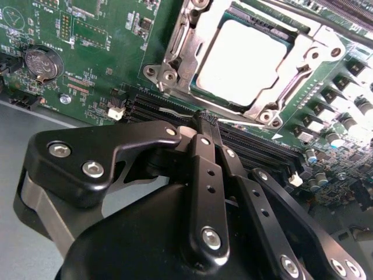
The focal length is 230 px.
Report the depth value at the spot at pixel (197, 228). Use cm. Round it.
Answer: 6 cm.
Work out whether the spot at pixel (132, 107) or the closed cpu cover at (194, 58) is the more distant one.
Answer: The spot at pixel (132, 107).
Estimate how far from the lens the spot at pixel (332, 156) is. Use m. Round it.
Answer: 0.18 m.
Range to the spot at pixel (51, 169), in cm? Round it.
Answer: 7 cm.
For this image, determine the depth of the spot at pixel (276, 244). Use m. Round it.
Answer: 0.07 m.
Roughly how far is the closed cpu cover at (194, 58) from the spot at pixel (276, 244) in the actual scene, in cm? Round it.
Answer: 10 cm.
